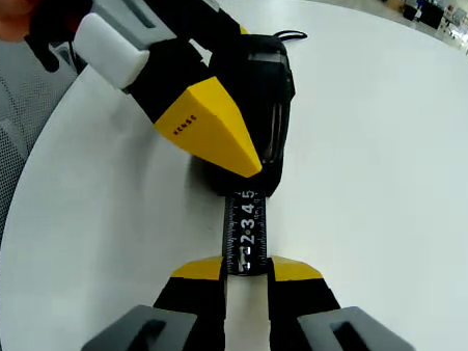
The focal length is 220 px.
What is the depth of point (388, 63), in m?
0.255
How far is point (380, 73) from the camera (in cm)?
23.8
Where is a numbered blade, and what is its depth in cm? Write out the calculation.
Position in the image: (244, 244)
Edges: (224, 233), (266, 233)
Span in the image = 266 − 224 = 42 px
True span ≈ 2.3 cm
Depth = focal length × true span ÷ span in the image = 220 × 2.3 ÷ 42 = 12.0 cm
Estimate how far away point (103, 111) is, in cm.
20.3
